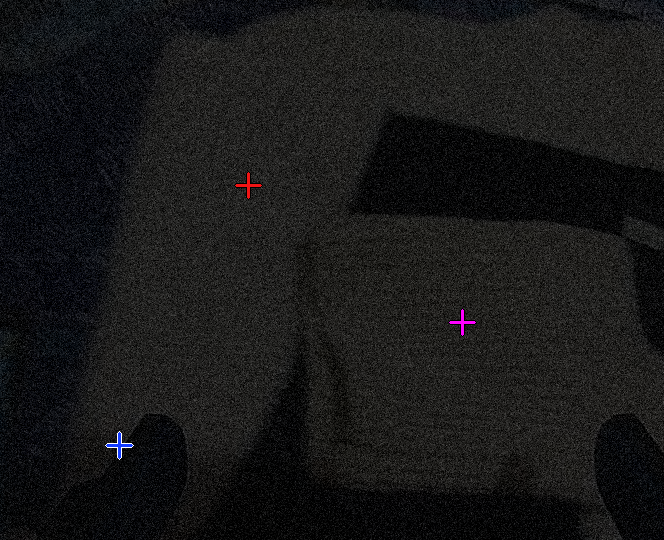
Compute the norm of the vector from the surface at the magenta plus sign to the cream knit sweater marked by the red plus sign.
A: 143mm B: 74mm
B

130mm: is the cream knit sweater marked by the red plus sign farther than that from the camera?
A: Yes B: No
A

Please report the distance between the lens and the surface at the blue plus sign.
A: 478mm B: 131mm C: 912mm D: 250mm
B

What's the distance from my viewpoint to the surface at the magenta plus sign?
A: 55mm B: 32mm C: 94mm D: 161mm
D

